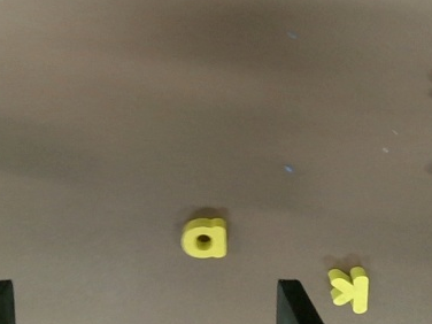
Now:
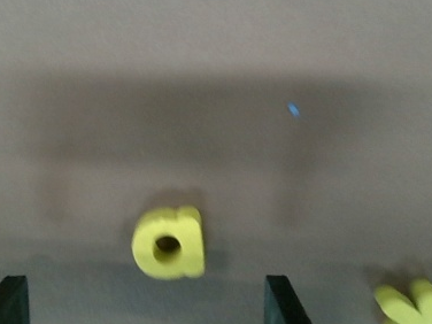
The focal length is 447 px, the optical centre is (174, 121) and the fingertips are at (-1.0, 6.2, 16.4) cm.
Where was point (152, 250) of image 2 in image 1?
[194, 242]
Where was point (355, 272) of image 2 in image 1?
[318, 259]
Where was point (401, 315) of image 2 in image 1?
[342, 285]
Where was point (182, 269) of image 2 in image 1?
[212, 253]
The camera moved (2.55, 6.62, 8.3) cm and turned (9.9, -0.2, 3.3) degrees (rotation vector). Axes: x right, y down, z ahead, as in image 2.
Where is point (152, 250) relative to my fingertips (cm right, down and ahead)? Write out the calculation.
In image 1: (194, 242)
Lens distortion: small
Without the rotation = (194, 242) rotated by (-9.9, 0.2, -3.3) degrees = (207, 328)
Parallax in y = 328 - 250 = 78 px
Pixels from centre = 328 - 121 = 207 px
Depth = (focal length * move down - pixels from centre * move ahead) / parallax = (447 * 6.62 - 207 * 8.3) / 78 = (2959.14 - 1718.1) / 78 = 1241.04 / 78 = 15.9 cm
Right of the camera = (x - centre x) * depth / focal length = (152 - 174) * 15.9 / 447 = -0.8 cm
Down from the camera = (y - centre y) * depth / focal length = (250 - 121) * 15.9 / 447 = 4.6 cm
Offset = (right, down, depth) - fingertips = (-0.8, 4.6, 15.9) - (-1.0, 6.2, 16.4) = (0.2, -1.6, -0.5) cm
Between the fingers? maybe
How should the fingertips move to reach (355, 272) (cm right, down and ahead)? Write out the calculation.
In image 1: (318, 259)
Lens distortion: small
Without the rotation = (318, 259) rotated by (-9.9, 0.2, -3.3) degrees = (341, 340)
Parallax in y = 340 - 272 = 68 px
Pixels from centre = 340 - 121 = 219 px
Depth = (focal length * move down - pixels from centre * move ahead) / parallax = (447 * 6.62 - 219 * 8.3) / 68 = (2959.14 - 1817.7) / 68 = 1141.44 / 68 = 16.8 cm
Right of the camera: about 6.9 cm
Down from the camera: about 5.8 cm
Offset = (right, down, depth) - fingertips = (6.9, 5.8, 16.8) - (-1.0, 6.2, 16.4) = (7.9, -0.4, 0.4) cm
Between the fingers? no
